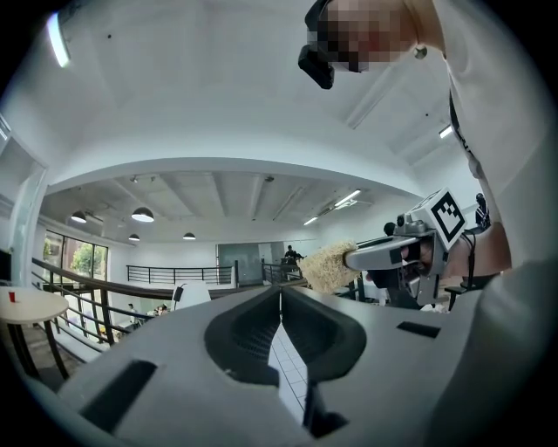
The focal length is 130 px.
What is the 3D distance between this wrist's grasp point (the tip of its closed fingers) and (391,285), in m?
0.187

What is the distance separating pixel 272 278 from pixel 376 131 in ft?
17.979

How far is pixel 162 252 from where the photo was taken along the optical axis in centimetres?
444.7

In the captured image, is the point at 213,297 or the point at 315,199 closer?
the point at 213,297

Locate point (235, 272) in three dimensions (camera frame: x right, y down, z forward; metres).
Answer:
(-1.781, 2.092, 5.050)

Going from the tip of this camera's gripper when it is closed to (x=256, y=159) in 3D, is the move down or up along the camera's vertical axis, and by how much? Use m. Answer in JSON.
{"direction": "up", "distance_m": 0.656}

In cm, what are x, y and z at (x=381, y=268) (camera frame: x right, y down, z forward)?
(13.2, 6.0, 13.9)

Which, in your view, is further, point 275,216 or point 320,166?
point 275,216

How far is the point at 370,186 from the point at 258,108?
2004 millimetres

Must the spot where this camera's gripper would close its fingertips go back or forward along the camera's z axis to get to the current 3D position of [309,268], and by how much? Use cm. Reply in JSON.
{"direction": "forward", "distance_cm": 7.9}

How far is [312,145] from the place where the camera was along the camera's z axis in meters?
1.504

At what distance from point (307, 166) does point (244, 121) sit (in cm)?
92.2

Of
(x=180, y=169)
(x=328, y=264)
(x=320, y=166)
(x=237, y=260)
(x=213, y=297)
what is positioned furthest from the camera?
(x=237, y=260)

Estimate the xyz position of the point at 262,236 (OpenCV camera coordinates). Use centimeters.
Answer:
(-78.7, 68.5, 624.1)

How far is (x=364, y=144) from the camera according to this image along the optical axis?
2004 mm

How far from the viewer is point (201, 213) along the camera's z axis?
523.9cm

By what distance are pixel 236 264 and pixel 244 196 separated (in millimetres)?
2969

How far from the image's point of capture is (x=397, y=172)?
214.4 centimetres

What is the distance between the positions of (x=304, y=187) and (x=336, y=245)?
4314 millimetres

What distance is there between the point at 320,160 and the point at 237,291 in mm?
1598

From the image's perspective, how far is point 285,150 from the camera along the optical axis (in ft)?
4.386

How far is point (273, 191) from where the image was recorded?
4.495 m

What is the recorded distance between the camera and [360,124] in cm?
203.8

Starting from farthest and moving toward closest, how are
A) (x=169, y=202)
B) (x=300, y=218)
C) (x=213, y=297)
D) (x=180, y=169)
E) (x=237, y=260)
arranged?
(x=300, y=218)
(x=237, y=260)
(x=169, y=202)
(x=180, y=169)
(x=213, y=297)

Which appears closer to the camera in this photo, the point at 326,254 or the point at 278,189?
the point at 326,254

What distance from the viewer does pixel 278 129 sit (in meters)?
1.417

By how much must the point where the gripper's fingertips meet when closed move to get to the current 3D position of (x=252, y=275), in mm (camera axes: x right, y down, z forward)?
(-1239, 2405, 5605)
